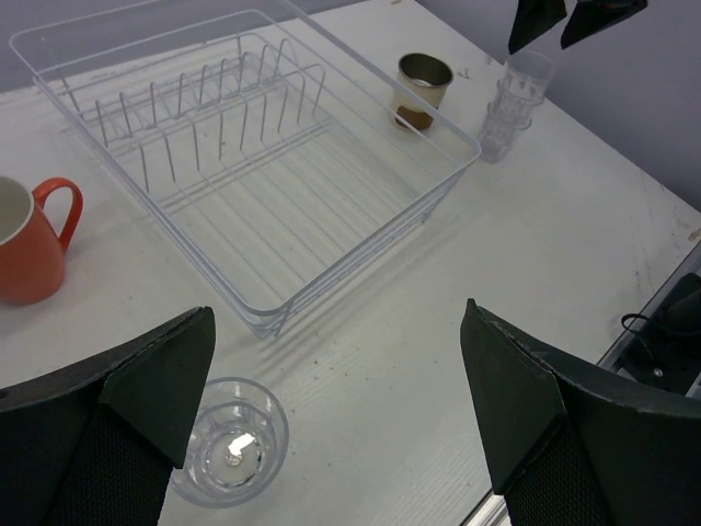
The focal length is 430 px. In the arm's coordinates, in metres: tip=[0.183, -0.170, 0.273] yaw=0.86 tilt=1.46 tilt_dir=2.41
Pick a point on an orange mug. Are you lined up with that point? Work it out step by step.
Orange mug: pixel (33, 265)
Spot straight below the gripper: (295, 473)
Gap right in the picture ≈ -0.233 m
Gap up in the picture ≈ 0.142 m
Picture right, in the arm's axes = (cos(yaw), sin(yaw)) = (cos(0.86), sin(0.86)) = (0.652, 0.758)
Picture up, in the arm's axes = (-sin(yaw), cos(yaw)) = (-0.758, 0.652)
Move = gap right × picture right + gap up × picture up = -0.233 × (0.652, 0.758) + 0.142 × (-0.758, 0.652) = (-0.260, -0.084) m
Target = tip + move = (0.183, -0.170) + (-0.260, -0.084) = (-0.077, -0.254) m
Distance to move = √((-0.260)² + (-0.084)²) = 0.273 m
Lined up (within 0.02 m)? 0.273 ≥ 0.02, so no
